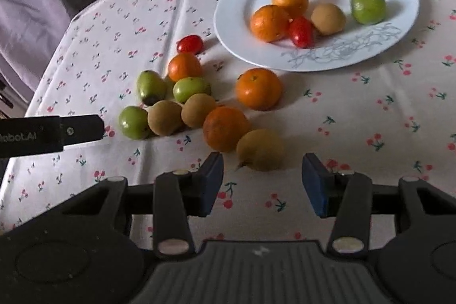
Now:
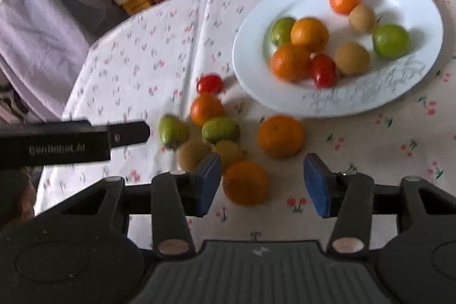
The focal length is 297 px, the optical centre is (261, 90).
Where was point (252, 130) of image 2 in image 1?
[230, 86]
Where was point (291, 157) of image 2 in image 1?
[269, 110]
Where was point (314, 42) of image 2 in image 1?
[294, 5]
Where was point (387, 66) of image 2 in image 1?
[364, 30]
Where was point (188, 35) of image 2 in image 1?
[171, 4]
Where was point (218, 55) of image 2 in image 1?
[199, 21]
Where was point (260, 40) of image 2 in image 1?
[241, 7]
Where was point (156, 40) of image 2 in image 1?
[139, 10]
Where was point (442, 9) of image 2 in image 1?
out of view
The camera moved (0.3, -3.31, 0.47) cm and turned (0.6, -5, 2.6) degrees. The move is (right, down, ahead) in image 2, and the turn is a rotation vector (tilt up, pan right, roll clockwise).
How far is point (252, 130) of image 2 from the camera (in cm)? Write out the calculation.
Match in image 1: (230, 86)
Lens distortion: small
With the camera's turn undone = (230, 86) rotated by (-0.6, 5, -2.6) degrees = (256, 90)
Shift in y = 90 - 130 = -40 px
Pixels from centre = 90 - 90 = 0 px
Depth = (focal length · move down - pixels from centre · move ahead) / shift = (297 · (-3.31) - 0 · 0.47) / (-40) = (-983.07 - 0) / (-40) = -983.07 / (-40) = 24.6 cm
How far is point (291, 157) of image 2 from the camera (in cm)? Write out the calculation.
Match in image 1: (269, 110)
Lens distortion: small
With the camera's turn undone = (269, 110) rotated by (-0.6, 5, -2.6) degrees = (296, 112)
Shift in y = 112 - 157 = -45 px
Pixels from centre = 112 - 90 = 22 px
Depth = (focal length · move down - pixels from centre · move ahead) / shift = (297 · (-3.31) - 22 · 0.47) / (-45) = (-983.07 - 10.34) / (-45) = -993.41 / (-45) = 22.1 cm
